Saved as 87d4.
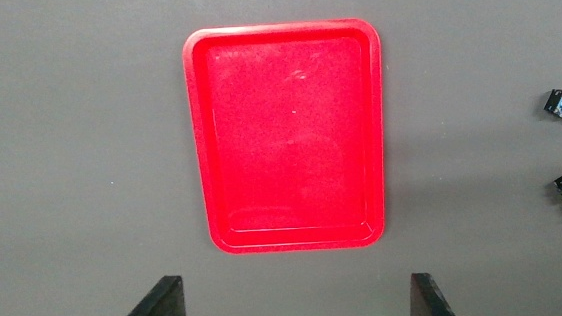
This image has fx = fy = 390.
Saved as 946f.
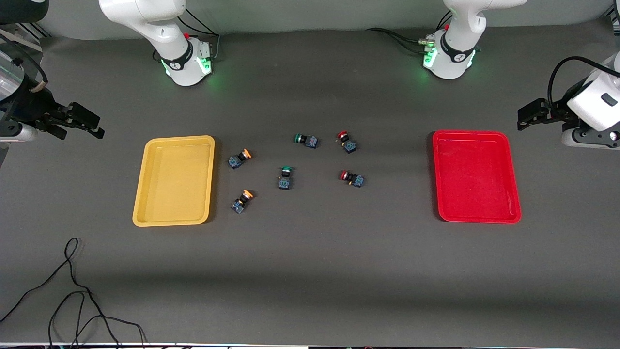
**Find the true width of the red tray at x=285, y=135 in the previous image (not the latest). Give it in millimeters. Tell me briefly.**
269mm

